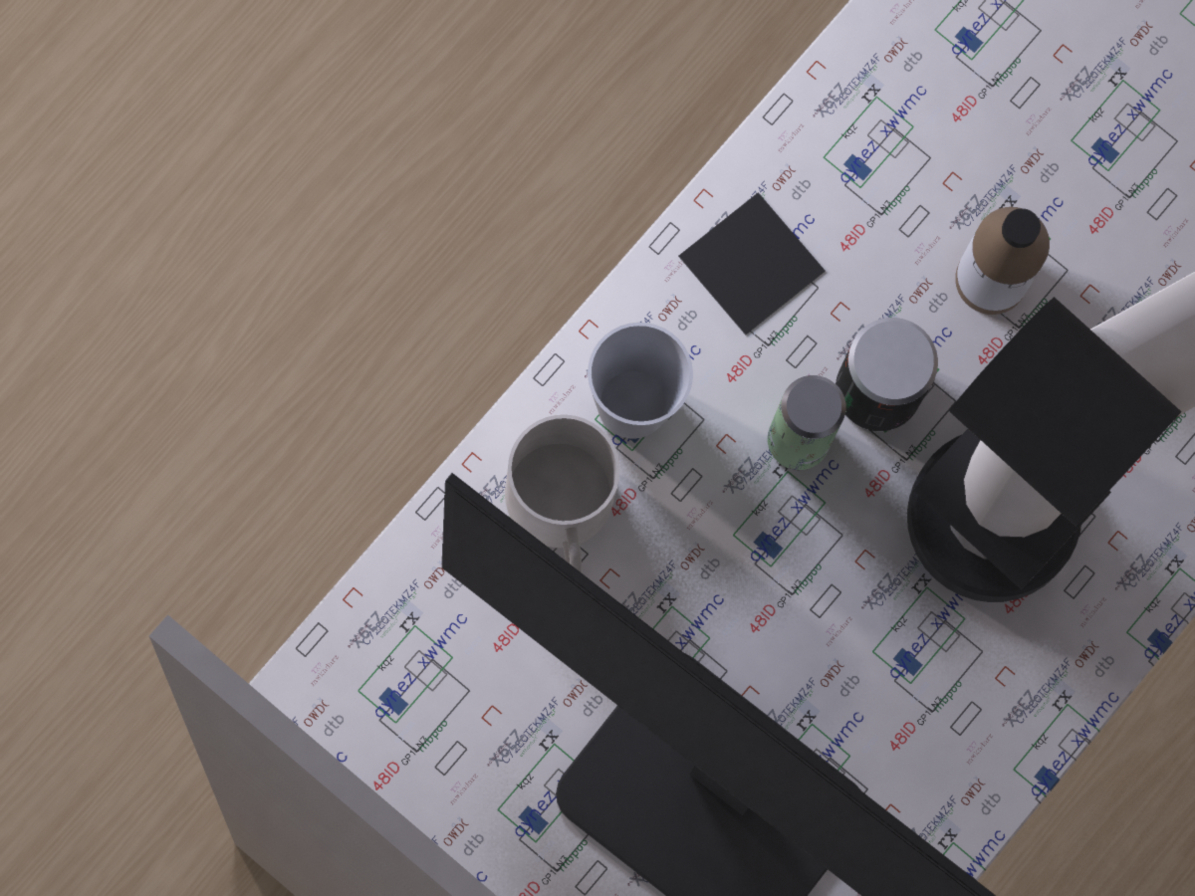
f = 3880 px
From where the picture was taken, the point at <1056, 302> is about 9 feet away.
The point at <617, 605> has a depth from the camera of 9 feet.
The camera sees the can located at <806, 422> at a depth of 10 feet.
Between the point at <713, 688> and the cup located at <638, 378>, the one closer to the camera is the point at <713, 688>.
The z-distance from the camera to the bottle located at <1002, 260> is 10 feet.
Measured from the camera, the point at <322, 496> is 13 feet away.
The scene depth at the point at <1039, 505> is 9 feet.
